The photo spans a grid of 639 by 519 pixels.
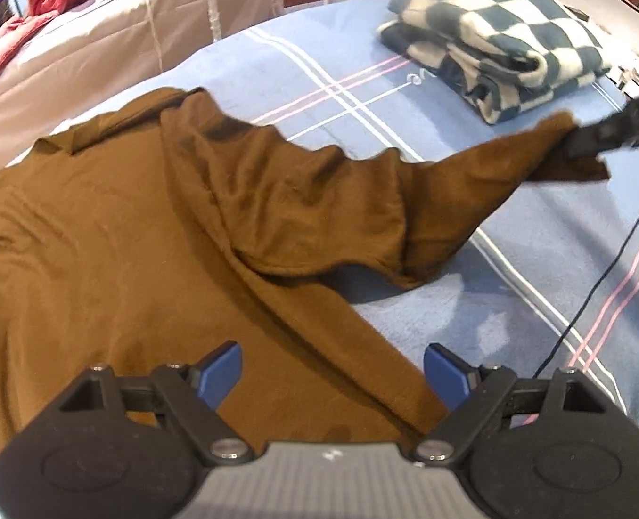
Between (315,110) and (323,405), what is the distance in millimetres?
273

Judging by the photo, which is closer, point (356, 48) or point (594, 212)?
point (594, 212)

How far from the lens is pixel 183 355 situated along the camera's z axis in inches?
8.37

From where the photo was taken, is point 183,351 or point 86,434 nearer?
point 86,434

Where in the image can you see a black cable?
[611,266]

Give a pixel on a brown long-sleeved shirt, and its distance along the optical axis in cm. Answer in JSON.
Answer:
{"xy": [130, 242], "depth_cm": 25.2}

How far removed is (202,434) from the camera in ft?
0.209

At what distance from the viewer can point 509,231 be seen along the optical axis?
0.259 m

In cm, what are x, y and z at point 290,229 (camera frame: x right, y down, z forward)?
(-2.2, -2.2, 25.6)

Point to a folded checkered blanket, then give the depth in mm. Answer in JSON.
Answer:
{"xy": [497, 63], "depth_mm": 271}

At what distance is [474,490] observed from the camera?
0.046 metres

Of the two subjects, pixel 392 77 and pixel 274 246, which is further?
pixel 392 77

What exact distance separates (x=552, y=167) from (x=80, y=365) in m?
0.336

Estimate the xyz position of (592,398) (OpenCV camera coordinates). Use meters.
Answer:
(0.075, 0.038, 0.067)

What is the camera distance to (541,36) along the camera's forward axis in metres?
0.251

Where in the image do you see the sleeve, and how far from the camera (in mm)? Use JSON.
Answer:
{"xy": [469, 181], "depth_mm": 182}

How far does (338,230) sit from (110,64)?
100.1cm

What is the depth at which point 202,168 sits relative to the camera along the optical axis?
0.900 feet

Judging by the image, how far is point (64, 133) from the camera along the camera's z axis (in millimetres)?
301

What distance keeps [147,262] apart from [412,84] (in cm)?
32.9

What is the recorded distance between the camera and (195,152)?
0.925 ft

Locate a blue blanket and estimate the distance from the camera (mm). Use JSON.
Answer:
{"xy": [539, 280], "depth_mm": 239}
